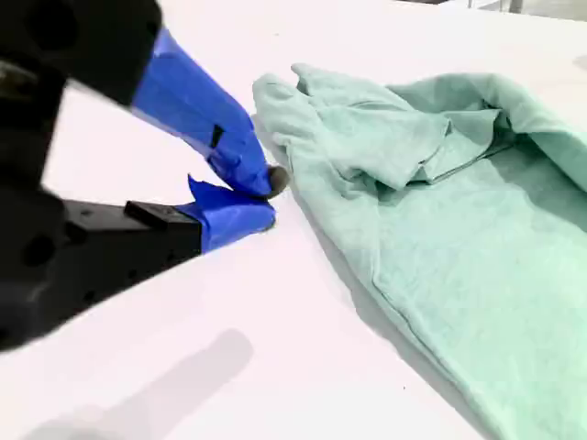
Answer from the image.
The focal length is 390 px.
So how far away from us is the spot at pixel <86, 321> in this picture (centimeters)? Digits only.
16.1
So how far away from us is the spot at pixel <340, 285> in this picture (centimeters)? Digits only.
16.7
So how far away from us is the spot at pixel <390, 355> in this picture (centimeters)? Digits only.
14.0
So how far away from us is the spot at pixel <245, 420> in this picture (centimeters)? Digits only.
12.6
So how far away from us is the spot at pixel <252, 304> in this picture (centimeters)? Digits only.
16.2
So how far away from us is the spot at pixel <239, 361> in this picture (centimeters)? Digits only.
14.2
